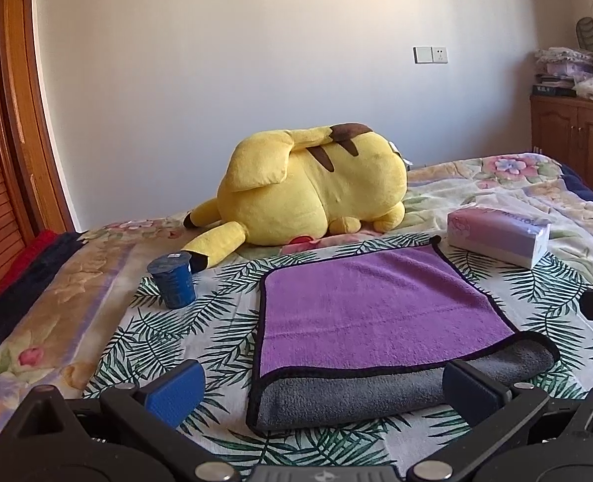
Point to the leaf-print cloth.

(x=203, y=325)

Is the spot at pixel (x=118, y=89) more in the foreground than the blue cup?

no

Looking at this photo, would you say the towel at (x=372, y=309) is nearer to the camera than the spot at pixel (x=117, y=161)?

yes

